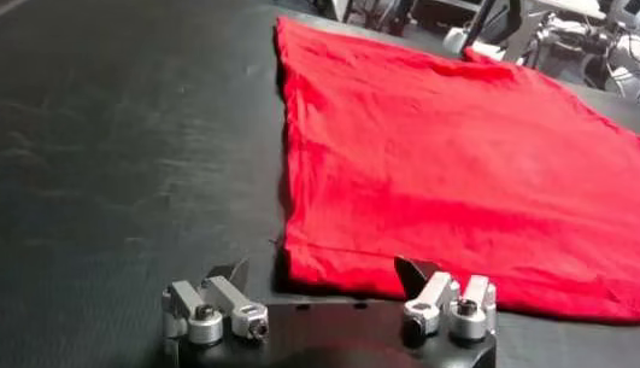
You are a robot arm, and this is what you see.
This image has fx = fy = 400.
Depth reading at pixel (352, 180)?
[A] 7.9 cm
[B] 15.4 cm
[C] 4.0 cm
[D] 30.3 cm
D

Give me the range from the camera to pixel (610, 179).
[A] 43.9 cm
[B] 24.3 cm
A

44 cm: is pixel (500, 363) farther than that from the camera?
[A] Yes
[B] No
B

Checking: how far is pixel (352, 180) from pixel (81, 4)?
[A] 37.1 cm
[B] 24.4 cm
A

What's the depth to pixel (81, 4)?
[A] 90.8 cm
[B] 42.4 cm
B

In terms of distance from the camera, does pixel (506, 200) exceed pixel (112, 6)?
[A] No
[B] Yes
A

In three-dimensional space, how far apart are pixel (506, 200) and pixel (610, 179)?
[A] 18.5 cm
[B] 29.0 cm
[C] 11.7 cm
A

